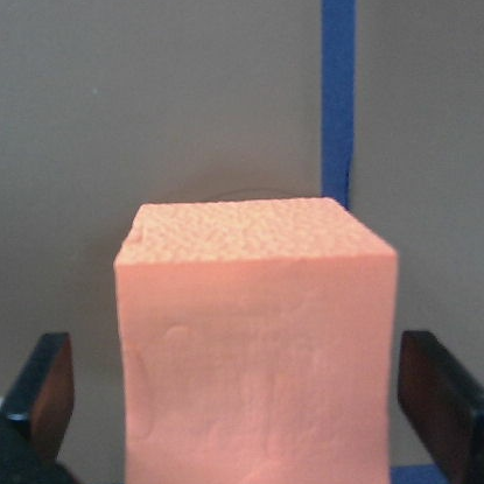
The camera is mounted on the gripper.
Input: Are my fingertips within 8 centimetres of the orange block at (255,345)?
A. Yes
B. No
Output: A
